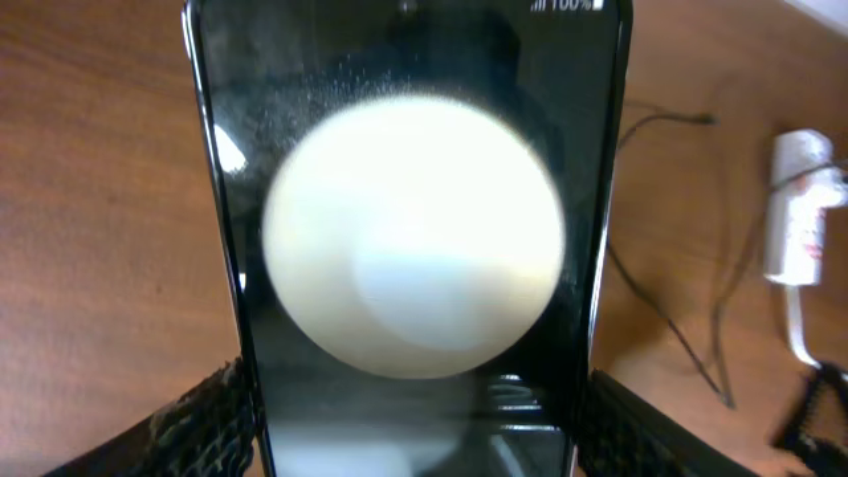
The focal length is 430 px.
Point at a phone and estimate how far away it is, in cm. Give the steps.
Location: (412, 239)
Edges: (221, 237), (604, 237)
Span in the image = 604 - 221 = 383 px
Actual span ≈ 8.0 cm
Distance from the camera = focal length · actual span / span in the image = 430 · 8.0 / 383 = 9.0 cm
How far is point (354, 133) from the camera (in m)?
0.082
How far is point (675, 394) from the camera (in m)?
0.511
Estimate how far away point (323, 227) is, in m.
0.087
